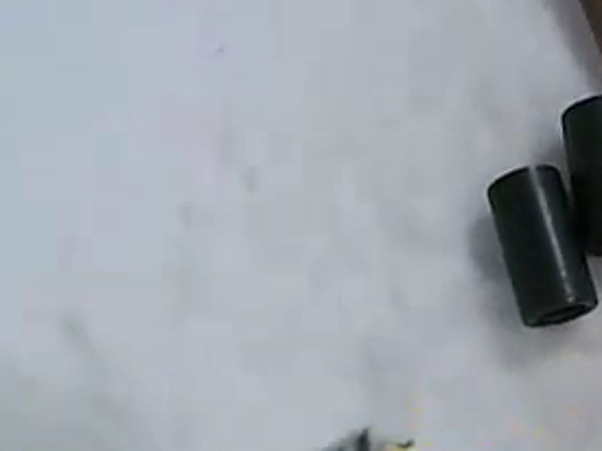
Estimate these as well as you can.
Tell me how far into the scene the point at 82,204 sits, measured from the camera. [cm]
about 25.5cm
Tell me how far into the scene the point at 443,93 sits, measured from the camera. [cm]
about 24.8cm
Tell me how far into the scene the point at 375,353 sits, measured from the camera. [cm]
about 22.8cm
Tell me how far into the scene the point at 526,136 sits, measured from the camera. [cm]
about 24.0cm
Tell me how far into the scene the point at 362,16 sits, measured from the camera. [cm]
about 26.0cm
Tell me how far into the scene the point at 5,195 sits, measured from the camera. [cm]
about 26.0cm
